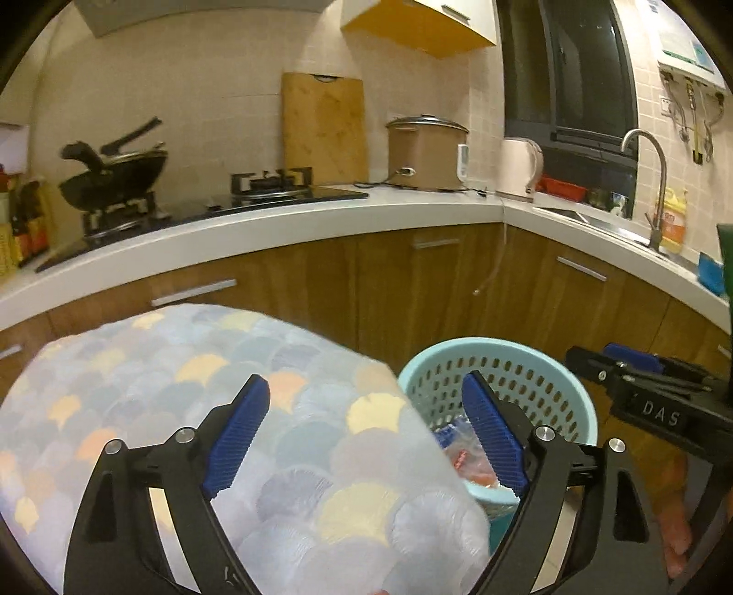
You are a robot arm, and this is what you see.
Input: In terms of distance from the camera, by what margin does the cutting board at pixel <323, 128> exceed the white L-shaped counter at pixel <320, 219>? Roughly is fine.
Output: 41 cm
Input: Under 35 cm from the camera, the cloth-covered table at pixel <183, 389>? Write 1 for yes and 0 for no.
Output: 1
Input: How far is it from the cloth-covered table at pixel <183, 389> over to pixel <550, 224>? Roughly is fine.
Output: 76 cm
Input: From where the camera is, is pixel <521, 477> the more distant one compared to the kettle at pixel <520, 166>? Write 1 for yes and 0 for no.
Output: 0
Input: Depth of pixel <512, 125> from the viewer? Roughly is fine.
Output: 107 cm
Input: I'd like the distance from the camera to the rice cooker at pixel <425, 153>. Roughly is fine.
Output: 74 cm
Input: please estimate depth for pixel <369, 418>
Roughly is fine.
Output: 22 cm
